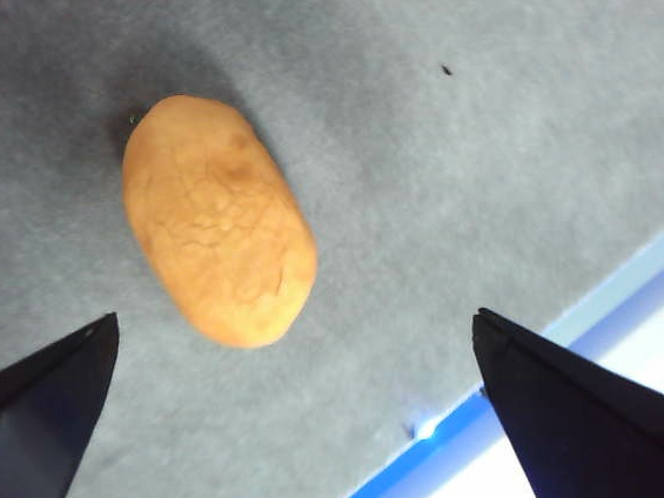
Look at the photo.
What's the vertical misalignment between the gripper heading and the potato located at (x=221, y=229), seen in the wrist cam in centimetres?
1.0 centimetres up
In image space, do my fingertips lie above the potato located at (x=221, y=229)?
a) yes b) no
b) no
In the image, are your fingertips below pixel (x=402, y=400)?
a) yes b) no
b) no
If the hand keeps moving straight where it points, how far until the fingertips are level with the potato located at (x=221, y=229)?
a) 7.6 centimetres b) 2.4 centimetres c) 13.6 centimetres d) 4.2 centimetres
d) 4.2 centimetres
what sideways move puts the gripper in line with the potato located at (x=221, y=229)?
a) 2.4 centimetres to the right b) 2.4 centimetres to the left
b) 2.4 centimetres to the left
